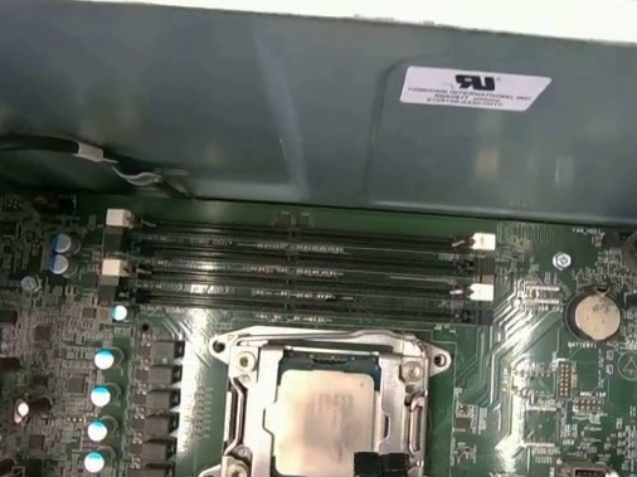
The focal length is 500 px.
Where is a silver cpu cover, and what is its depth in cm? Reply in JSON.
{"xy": [307, 407], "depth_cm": 20.3}
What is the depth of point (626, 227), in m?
0.22
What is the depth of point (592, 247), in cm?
22.0
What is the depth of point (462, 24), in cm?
7.0
